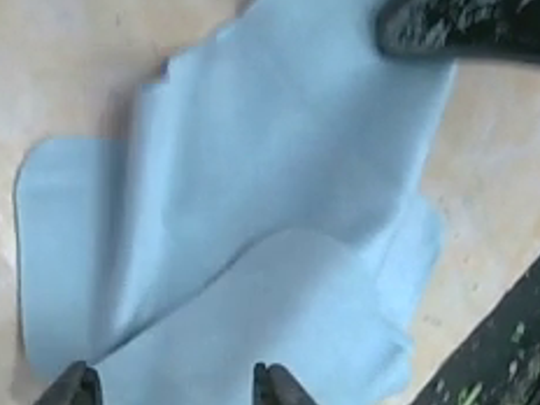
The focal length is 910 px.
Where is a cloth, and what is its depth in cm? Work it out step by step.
Pixel: (231, 247)
Edges: (23, 163), (420, 186)
Apparent size = sqrt((420 - 23)**2 + (186 - 163)**2) = 398 px
Physical size ~ 9.7 cm
Depth = focal length * physical size / apparent size = 910 * 9.7 / 398 = 22.2 cm
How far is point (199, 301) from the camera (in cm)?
20.4
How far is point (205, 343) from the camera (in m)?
0.20
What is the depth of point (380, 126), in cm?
22.4
